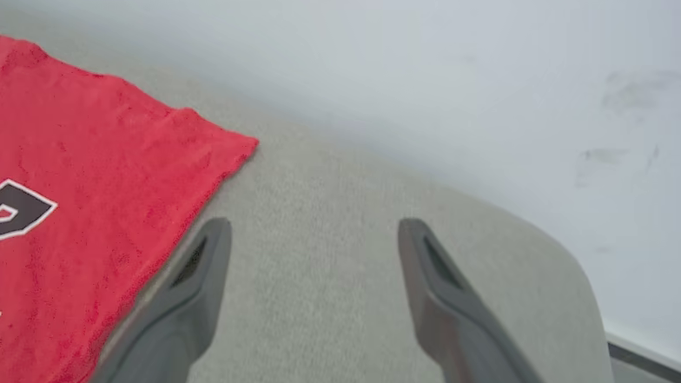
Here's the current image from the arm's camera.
Input: Find the depth of the spot at pixel (408, 135). I need it in meters. Number only.
Output: 0.616
Input: Is the spot at pixel (677, 310) at a shallower depth than the spot at pixel (662, 90)? True or false?
Output: false
Input: For the spot at pixel (505, 380) and the spot at pixel (52, 135), whose distance to the camera is larger?
Output: spot at pixel (52, 135)
Input: What's the z-distance of the spot at pixel (267, 294) from the camera? I need it in meters. Number only.
Output: 0.302
Input: Range to the spot at pixel (209, 181)? I need it in meters. Number only.
Output: 0.351
Input: How much is the distance from the spot at pixel (209, 181) to the spot at pixel (505, 380)? I need it in meters. Number only.
Output: 0.315
